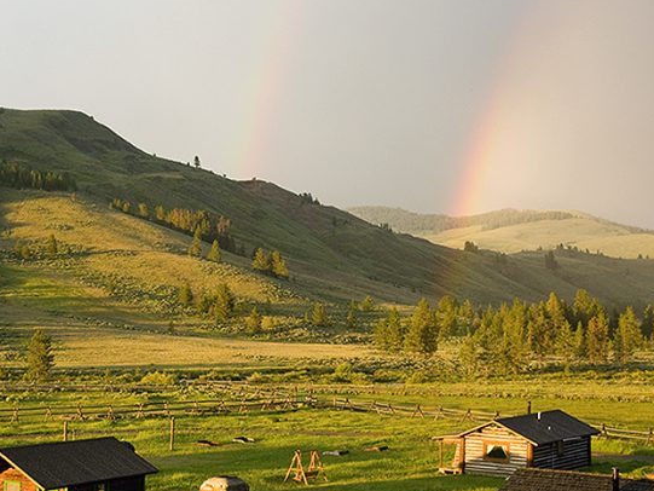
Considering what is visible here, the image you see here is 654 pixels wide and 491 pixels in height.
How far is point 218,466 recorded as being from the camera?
1904 inches

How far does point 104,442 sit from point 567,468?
25710 millimetres

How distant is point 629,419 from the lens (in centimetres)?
7284

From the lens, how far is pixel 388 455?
53.4 meters

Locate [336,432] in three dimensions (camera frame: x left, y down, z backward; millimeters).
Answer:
(-611, 12632, -62943)

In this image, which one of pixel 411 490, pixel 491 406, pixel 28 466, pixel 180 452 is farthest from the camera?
pixel 491 406

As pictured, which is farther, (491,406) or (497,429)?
(491,406)

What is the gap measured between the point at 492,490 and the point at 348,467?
312 inches

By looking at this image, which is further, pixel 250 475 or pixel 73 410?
pixel 73 410

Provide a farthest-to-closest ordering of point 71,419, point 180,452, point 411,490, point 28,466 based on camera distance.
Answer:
point 71,419 > point 180,452 > point 411,490 > point 28,466

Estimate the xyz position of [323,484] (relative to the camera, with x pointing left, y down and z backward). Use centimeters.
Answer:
(19, 1116, -4343)

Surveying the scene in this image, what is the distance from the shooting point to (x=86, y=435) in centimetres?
5653

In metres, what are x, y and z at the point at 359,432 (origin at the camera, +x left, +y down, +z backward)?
(-2.15, 12.60, -62.95)

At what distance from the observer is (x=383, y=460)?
51.2 meters

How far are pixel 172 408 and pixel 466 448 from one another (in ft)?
93.8

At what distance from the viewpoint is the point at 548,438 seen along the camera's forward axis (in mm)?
49754

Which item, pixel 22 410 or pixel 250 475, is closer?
pixel 250 475

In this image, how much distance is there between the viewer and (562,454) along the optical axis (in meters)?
51.0

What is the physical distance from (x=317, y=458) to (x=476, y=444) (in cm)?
855

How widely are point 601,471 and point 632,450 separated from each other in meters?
7.22

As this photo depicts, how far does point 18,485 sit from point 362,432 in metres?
30.9

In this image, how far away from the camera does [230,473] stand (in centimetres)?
4615

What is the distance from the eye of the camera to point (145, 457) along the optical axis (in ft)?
167
